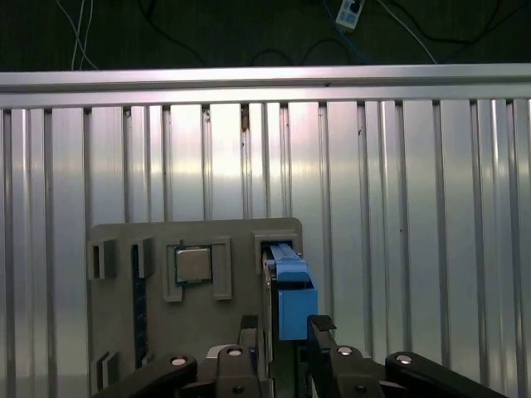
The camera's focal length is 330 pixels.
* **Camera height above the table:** 33.5 cm
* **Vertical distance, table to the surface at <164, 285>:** 1.7 cm
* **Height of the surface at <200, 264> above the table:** 1.7 cm
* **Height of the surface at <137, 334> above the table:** 2.7 cm
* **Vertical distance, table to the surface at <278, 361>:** 15.7 cm
